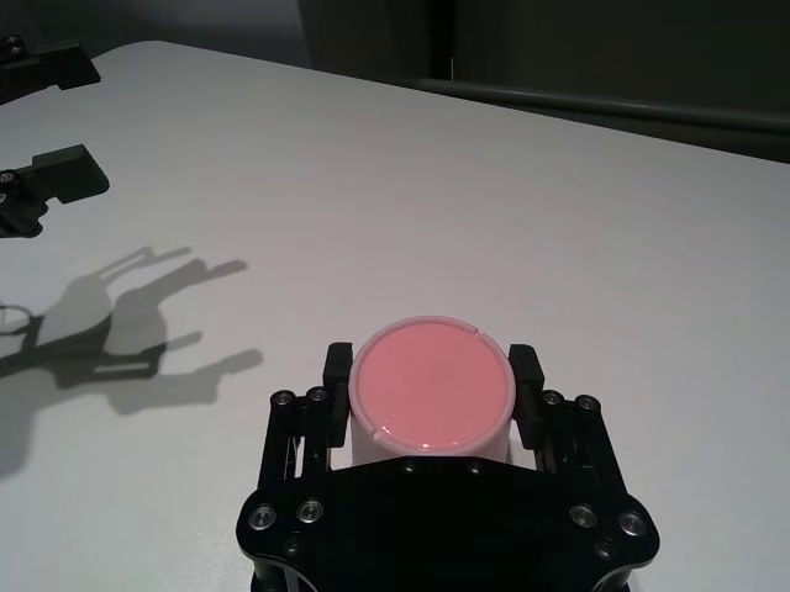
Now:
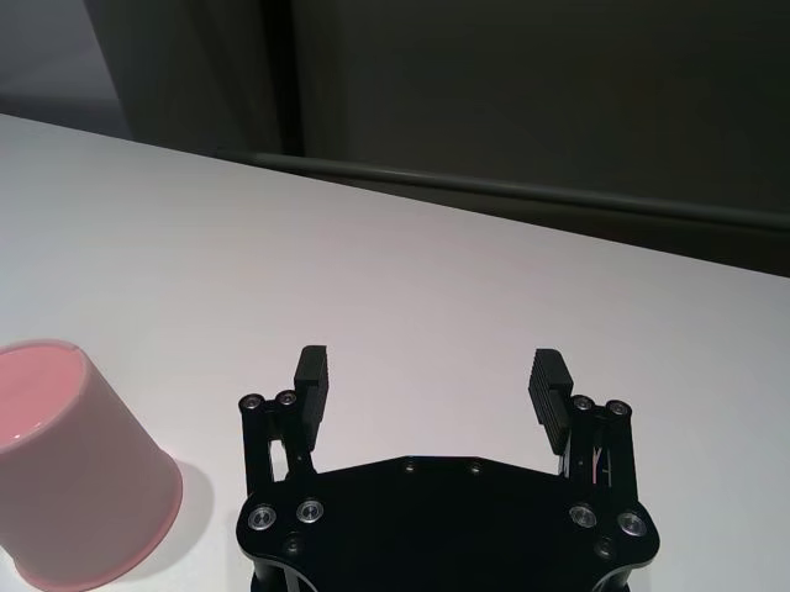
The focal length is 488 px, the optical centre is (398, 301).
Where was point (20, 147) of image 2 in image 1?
[219, 80]
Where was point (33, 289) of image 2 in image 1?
[282, 234]
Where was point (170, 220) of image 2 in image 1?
[394, 159]
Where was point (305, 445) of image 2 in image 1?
on the gripper
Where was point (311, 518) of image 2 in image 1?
on the gripper
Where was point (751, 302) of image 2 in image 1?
out of view
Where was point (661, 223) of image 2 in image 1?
out of view
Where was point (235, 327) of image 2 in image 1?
[504, 285]
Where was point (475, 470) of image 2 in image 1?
on the gripper
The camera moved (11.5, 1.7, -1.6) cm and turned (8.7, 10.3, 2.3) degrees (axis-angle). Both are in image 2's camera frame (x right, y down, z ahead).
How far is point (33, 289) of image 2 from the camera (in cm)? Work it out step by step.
Match in image 1: (282, 234)
Lens distortion: small
With the camera's turn undone = (282, 234) rotated by (-8.7, -10.3, -2.3) degrees = (184, 314)
Disparity in x = 184 - 33 = 151 px
Pixels from centre = 184 - 398 = -214 px
Depth = (focal length × move right - pixels from centre × move ahead) / disparity = (488 × 11.5 - (-214) × (-1.6)) / 151 = (5612 - 342.4) / 151 = 5269.6 / 151 = 34.9 cm
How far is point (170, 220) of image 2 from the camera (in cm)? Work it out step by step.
Match in image 1: (394, 159)
Lens distortion: small
With the camera's turn undone = (394, 159) rotated by (-8.7, -10.3, -2.3) degrees = (302, 237)
Disparity in x = 302 - 170 = 132 px
Pixels from centre = 302 - 398 = -96 px
Depth = (focal length × move right - pixels from centre × move ahead) / disparity = (488 × 11.5 - (-96) × (-1.6)) / 132 = (5612 - 153.6) / 132 = 5458.4 / 132 = 41.4 cm
